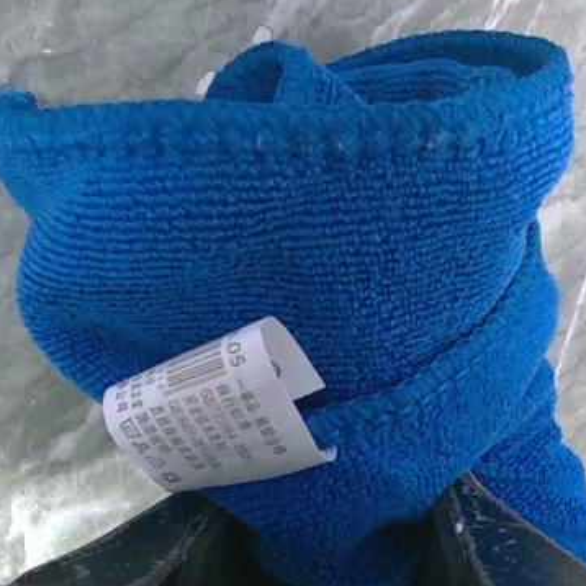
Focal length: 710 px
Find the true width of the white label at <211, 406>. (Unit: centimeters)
About 2.9 centimeters across.
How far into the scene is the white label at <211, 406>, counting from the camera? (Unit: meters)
Somewhere near 0.095 meters.
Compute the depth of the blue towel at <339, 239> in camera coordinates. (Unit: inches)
Estimated at 3.5 inches.
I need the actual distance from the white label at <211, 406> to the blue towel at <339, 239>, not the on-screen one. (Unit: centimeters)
~2.8 centimeters
